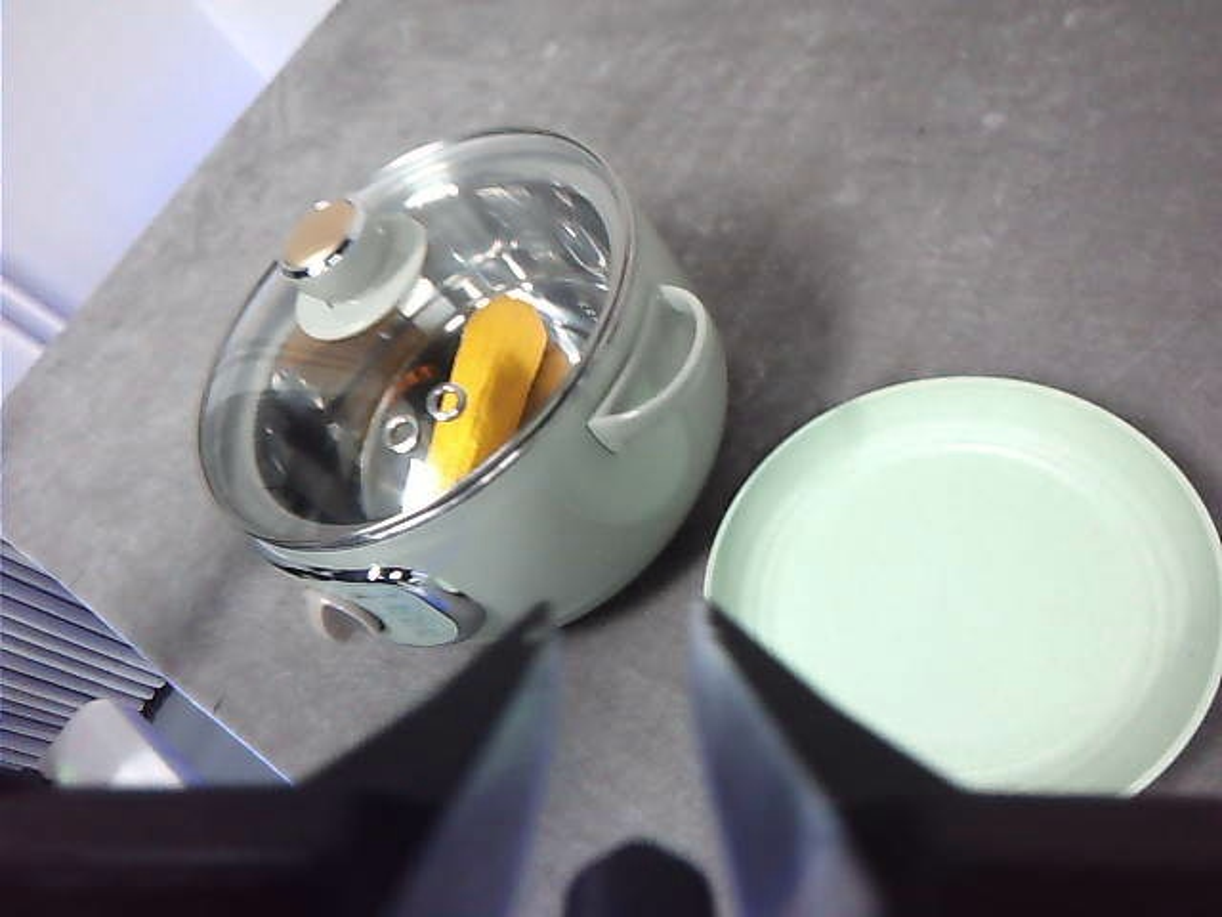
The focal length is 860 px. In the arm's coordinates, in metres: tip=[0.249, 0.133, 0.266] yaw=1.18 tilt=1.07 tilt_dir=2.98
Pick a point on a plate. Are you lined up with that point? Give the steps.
Plate: pixel (978, 562)
Where the gripper would land if lowered straight down: (878, 914)
Offset right in the picture ≈ 0.067 m
Offset up in the picture ≈ 0.129 m
Picture right, in the arm's axes = (cos(yaw), sin(yaw)) = (cos(1.18), sin(1.18)) = (0.381, 0.925)
Picture up, in the arm's axes = (-sin(yaw), cos(yaw)) = (-0.925, 0.381)
Move = offset right × picture right + offset up × picture up = 0.067 × (0.381, 0.925) + 0.129 × (-0.925, 0.381) = (-0.094, 0.111) m
Goal = tip + move = (0.249, 0.133) + (-0.094, 0.111) = (0.155, 0.244) m
Distance to move = √((-0.094)² + 0.111²) = 0.145 m
Lined up (within 0.02 m)? 0.145 ≥ 0.02, so no
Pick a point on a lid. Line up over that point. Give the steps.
Lid: pixel (434, 304)
Where the gripper would land if lowered straight down: (878, 914)
Offset right in the picture ≈ -0.187 m
Offset up in the picture ≈ 0.313 m
Picture right, in the arm's axes = (cos(yaw), sin(yaw)) = (cos(1.18), sin(1.18)) = (0.381, 0.925)
Picture up, in the arm's axes = (-sin(yaw), cos(yaw)) = (-0.925, 0.381)
Move = offset right × picture right + offset up × picture up = -0.187 × (0.381, 0.925) + 0.313 × (-0.925, 0.381) = (-0.361, -0.054) m
Goal = tip + move = (0.249, 0.133) + (-0.361, -0.054) = (-0.112, 0.079) m
Distance to move = √((-0.361)² + (-0.054)²) = 0.365 m
Lined up already (within 0.02 m)? 0.365 ≥ 0.02, so no
